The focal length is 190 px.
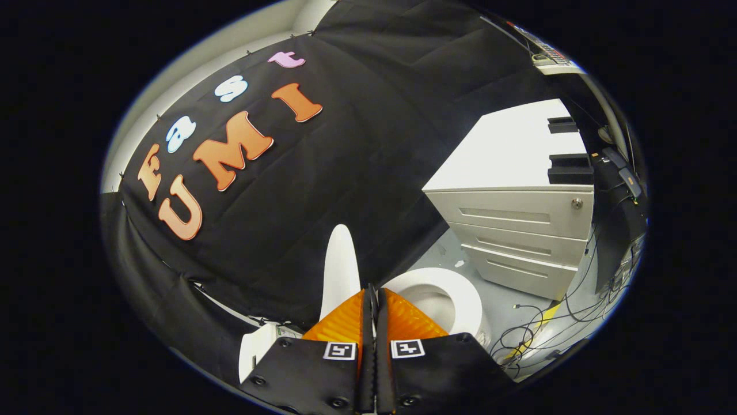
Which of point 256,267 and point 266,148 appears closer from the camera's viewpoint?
point 266,148

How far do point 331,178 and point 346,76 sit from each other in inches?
29.28

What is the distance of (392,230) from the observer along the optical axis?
114.7 centimetres

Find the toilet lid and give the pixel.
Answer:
(339, 268)

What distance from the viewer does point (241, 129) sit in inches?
27.48

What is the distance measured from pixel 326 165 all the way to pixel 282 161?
22.4 cm

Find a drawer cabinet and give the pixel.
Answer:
(520, 225)

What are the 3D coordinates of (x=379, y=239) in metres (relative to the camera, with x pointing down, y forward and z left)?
(0.168, 1.131, -0.034)

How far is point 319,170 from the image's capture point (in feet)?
2.955

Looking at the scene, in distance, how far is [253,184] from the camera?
0.785 m

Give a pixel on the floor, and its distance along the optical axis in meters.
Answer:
[506,300], 0.549 meters

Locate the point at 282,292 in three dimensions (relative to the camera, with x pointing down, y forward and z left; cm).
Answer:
(56.0, 100.2, 57.5)

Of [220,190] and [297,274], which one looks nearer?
[220,190]

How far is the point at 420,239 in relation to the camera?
1.256 meters

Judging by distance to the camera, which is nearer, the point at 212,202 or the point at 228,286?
the point at 212,202

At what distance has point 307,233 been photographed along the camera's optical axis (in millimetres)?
947

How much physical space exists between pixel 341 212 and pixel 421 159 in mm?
609

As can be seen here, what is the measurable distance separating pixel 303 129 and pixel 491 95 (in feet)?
3.207

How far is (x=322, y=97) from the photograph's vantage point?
2.699 feet

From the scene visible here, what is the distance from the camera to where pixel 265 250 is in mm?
885

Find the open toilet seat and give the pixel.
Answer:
(460, 288)
